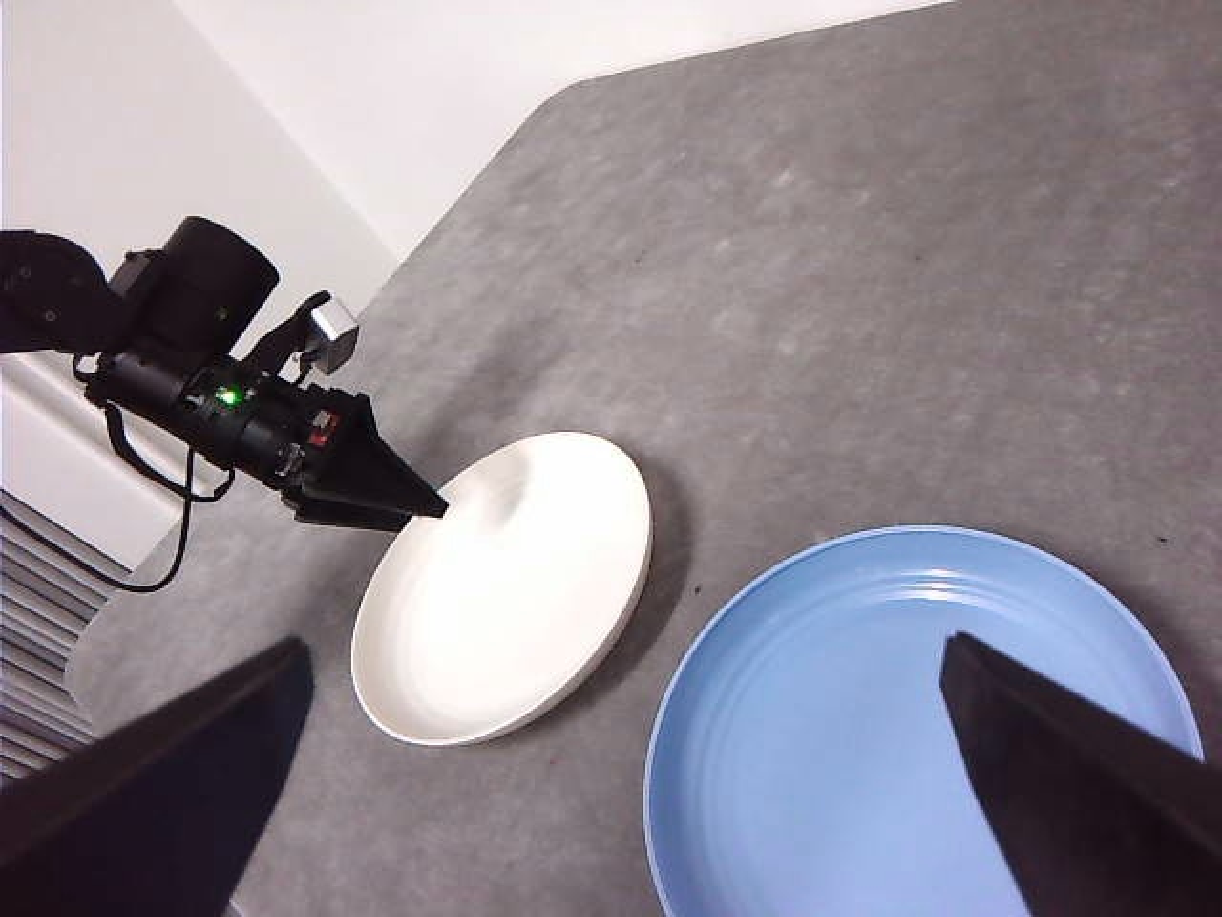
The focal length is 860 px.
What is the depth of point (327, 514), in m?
0.495
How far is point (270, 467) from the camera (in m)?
0.448
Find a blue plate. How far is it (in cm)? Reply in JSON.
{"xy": [808, 791], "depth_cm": 34.0}
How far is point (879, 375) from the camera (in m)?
0.463
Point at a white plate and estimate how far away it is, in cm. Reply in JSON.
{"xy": [499, 600], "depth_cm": 49.5}
